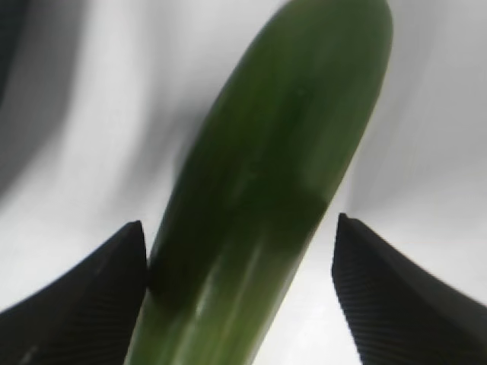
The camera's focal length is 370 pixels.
how much to nudge the hand left or right for the cucumber at column 268, row 161
=> right 0.3 in
Along the gripper's own up/down axis, how far is the cucumber at column 268, row 161 from the gripper's pointing line?
A: down 1.3 in
B: up 1.3 in
=> B: up 1.3 in
